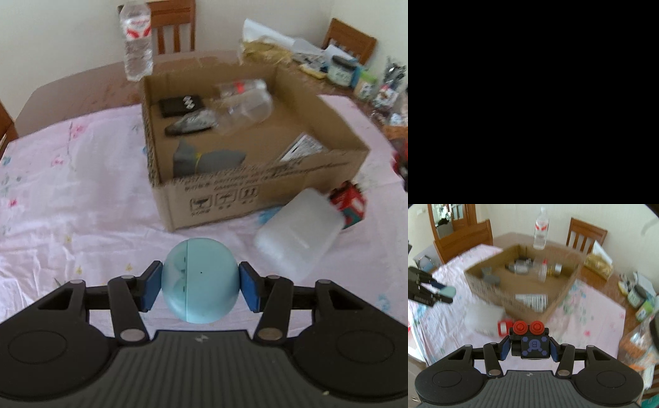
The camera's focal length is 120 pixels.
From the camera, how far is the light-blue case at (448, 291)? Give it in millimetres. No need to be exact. The camera is 228 mm from the light-blue case at (448, 291).
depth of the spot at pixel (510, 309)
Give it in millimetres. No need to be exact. 246 mm from the camera.
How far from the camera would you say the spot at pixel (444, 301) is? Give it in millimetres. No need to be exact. It's roughly 204 mm from the lens.
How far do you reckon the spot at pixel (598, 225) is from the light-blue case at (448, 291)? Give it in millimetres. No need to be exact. Roughly 1283 mm in a straight line.
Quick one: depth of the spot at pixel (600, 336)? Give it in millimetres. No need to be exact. It's roughly 258 mm from the lens.
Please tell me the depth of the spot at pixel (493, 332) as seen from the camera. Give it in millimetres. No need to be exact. It's about 232 mm away.
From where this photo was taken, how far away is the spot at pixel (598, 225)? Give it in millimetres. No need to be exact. Maybe 748 mm.
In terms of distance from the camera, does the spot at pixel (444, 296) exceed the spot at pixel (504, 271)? No
